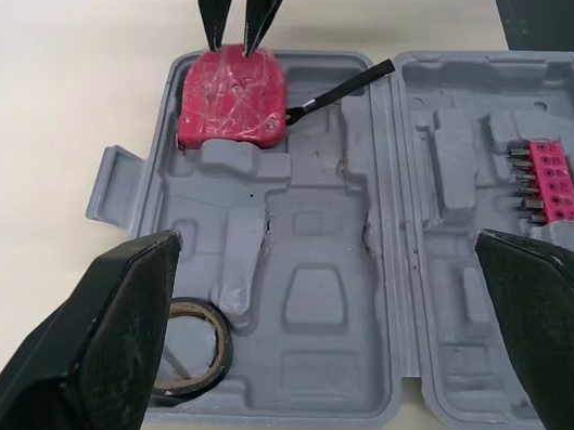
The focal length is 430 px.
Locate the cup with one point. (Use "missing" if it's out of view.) missing
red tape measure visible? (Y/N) Y
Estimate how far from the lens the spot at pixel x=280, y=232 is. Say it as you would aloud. Nine inches
